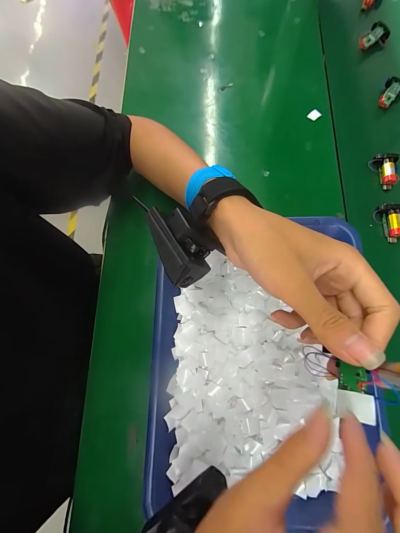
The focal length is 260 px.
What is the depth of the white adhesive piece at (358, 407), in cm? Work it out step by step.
Edges: (336, 407), (375, 407)
Physical size: about 2.3 cm
Size in the image = 375 - 336 = 39 px
Depth = focal length * physical size / size in the image = 260 * 2.3 / 39 = 15.3 cm
